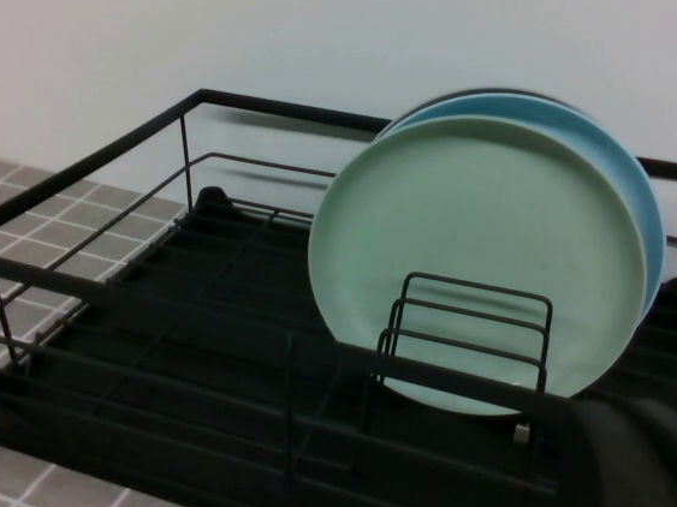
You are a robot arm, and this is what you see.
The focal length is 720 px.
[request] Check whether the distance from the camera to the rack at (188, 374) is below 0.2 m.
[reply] no
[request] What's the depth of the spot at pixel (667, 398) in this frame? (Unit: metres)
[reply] about 0.380 m
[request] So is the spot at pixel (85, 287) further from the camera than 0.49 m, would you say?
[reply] no
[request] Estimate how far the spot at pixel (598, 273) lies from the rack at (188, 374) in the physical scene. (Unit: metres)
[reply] about 0.232 m
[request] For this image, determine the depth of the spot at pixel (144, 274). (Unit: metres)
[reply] about 0.508 m
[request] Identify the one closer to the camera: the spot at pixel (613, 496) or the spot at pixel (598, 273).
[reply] the spot at pixel (613, 496)
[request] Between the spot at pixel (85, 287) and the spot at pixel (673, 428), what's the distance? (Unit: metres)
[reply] about 0.241 m
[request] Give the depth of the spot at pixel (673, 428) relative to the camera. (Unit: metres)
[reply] about 0.103 m
